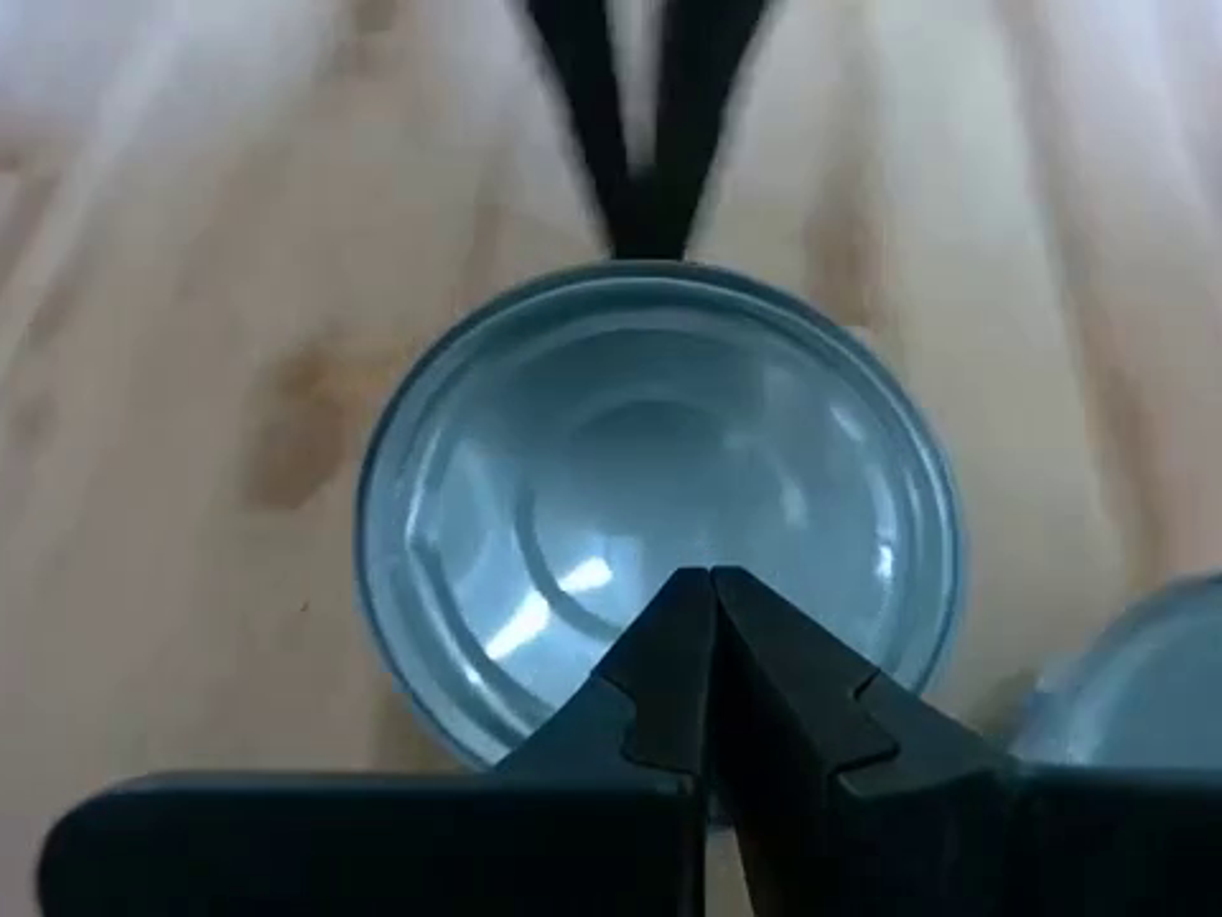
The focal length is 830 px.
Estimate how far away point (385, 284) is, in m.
0.17
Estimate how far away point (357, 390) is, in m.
0.16
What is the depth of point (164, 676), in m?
0.13
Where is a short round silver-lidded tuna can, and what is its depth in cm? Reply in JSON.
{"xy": [645, 424], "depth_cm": 12.7}
